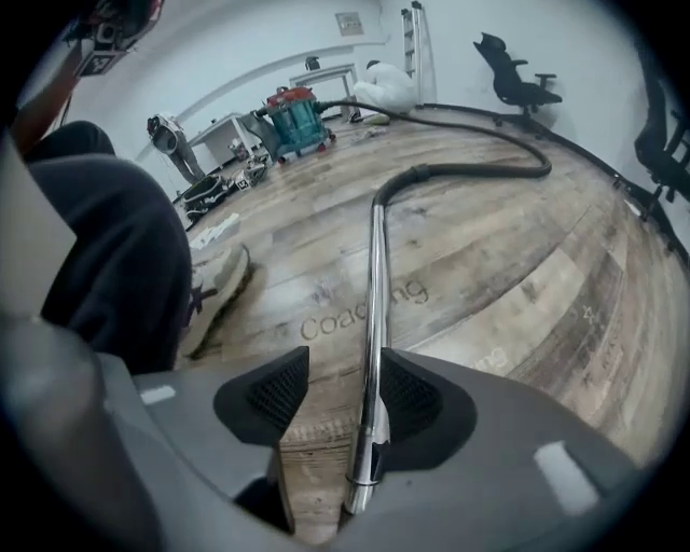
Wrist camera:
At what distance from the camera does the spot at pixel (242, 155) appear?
Approximately 191.1 cm.
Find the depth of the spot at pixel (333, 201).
Approximately 44.7 cm.
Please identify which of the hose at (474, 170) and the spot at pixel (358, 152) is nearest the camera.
The hose at (474, 170).
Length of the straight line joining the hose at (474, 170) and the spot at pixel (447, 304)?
Approximately 45.5 cm.
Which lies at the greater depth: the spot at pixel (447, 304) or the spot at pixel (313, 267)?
The spot at pixel (313, 267).
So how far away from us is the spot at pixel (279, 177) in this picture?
Approximately 74.3 cm.
